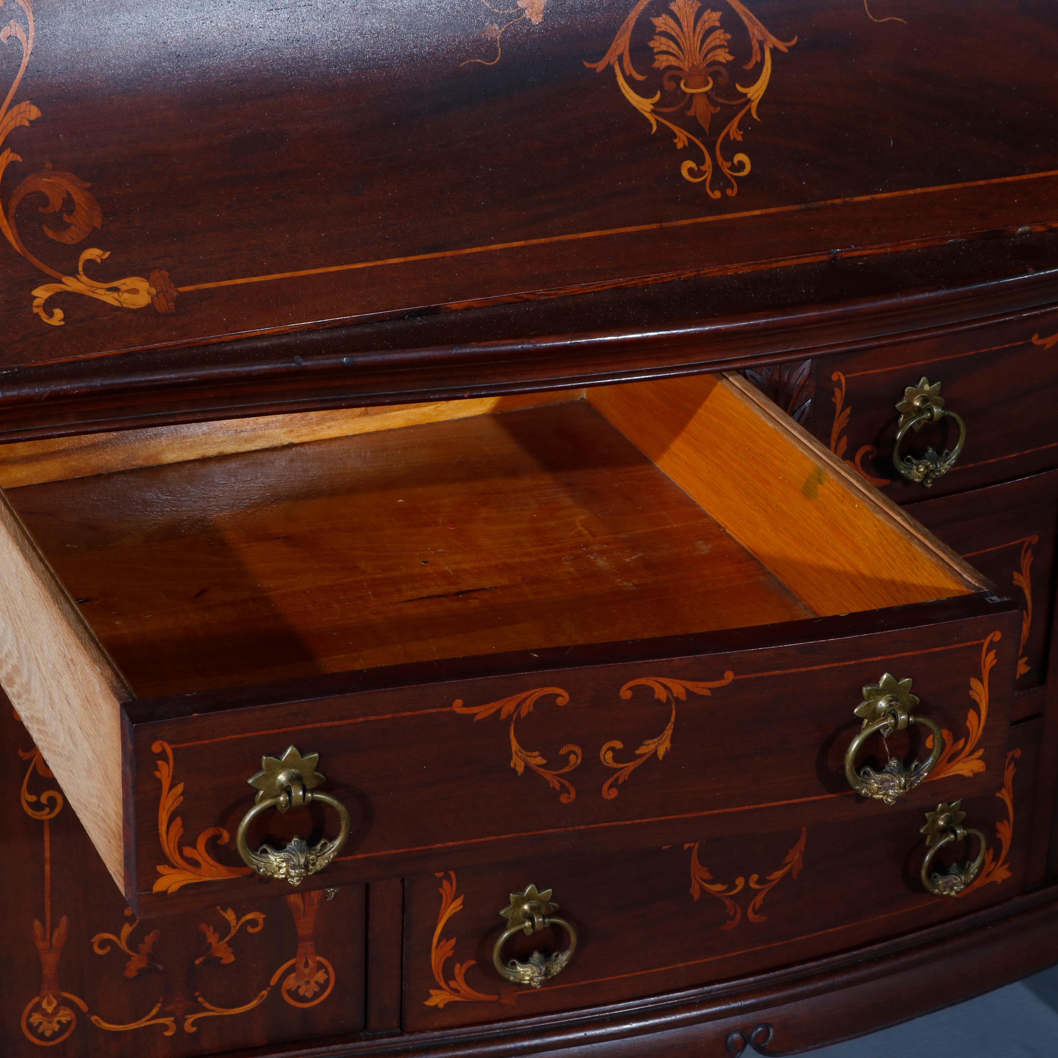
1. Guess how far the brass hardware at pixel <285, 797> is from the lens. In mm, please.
1036 mm
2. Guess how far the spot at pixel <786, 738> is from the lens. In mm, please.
1116 mm
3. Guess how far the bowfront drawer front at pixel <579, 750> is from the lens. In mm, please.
1088 mm
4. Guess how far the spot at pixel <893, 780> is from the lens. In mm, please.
1136 mm
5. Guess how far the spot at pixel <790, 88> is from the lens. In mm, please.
1305 mm
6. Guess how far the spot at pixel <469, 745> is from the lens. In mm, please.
1066 mm
